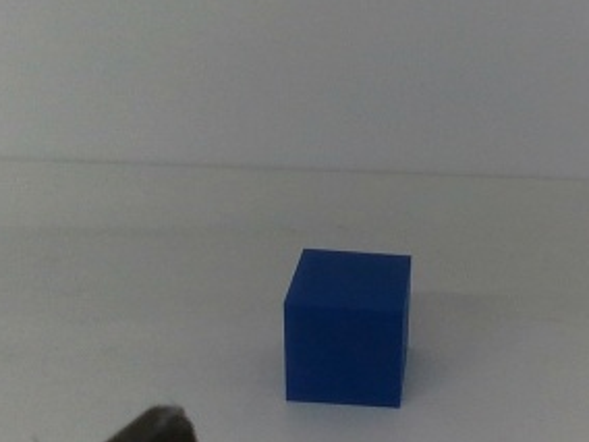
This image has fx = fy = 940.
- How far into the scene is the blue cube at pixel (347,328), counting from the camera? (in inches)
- 15.7 inches
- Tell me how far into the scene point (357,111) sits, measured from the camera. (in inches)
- 25.6 inches
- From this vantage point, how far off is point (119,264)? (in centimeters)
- 53.4 centimeters
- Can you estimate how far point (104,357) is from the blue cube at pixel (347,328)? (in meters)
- 0.122 meters
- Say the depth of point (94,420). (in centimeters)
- 41.0 centimeters
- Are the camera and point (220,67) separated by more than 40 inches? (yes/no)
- no
